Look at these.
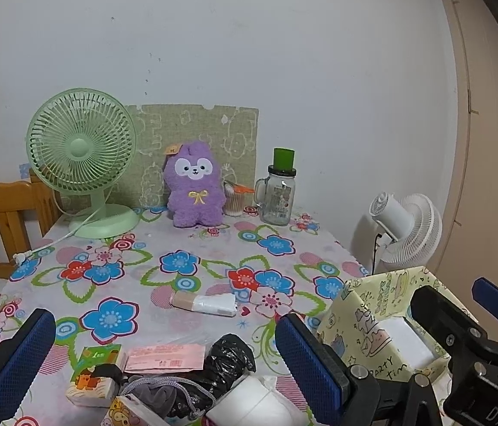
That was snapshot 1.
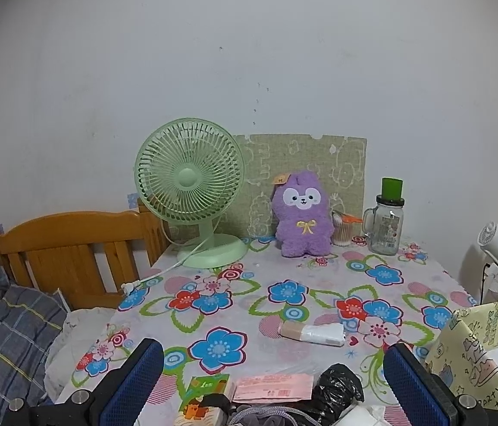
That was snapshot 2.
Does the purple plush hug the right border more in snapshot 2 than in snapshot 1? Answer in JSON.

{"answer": "yes"}

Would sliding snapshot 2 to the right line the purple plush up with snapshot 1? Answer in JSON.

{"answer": "no"}

